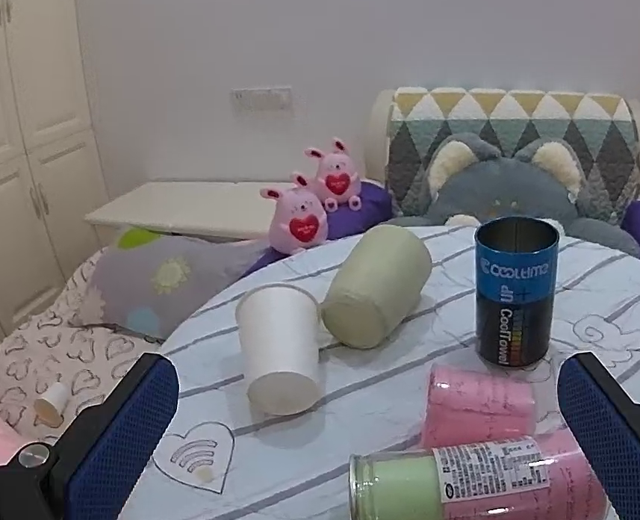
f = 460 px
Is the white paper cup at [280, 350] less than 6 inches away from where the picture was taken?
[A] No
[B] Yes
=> [A]
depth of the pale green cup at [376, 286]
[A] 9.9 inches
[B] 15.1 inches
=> [B]
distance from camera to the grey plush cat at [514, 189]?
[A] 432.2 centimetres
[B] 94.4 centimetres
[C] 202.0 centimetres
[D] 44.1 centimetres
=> [B]
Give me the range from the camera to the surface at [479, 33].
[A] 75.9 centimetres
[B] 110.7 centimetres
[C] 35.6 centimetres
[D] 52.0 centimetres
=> [B]
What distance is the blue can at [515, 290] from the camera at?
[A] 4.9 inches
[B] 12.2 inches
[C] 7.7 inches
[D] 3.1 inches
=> [B]
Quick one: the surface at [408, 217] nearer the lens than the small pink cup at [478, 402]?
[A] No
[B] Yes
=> [A]
